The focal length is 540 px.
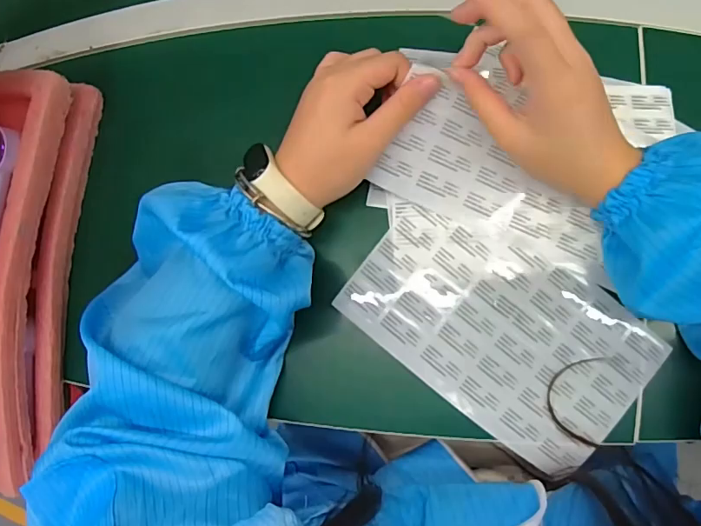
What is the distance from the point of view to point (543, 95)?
237 millimetres

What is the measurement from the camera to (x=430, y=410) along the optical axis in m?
0.34

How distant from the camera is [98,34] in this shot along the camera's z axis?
42.4cm

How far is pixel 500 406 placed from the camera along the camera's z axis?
325 mm

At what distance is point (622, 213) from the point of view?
0.858 feet

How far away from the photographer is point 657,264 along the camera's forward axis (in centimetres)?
24.5

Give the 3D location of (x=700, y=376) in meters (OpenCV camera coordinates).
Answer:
(0.228, 0.076, 0.293)

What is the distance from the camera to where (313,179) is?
0.31m

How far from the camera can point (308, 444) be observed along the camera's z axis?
517 mm

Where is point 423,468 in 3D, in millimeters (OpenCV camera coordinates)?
(49, 147, 363)

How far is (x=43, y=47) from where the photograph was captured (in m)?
0.45

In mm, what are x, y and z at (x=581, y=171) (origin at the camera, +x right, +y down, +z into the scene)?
(119, -49, 259)
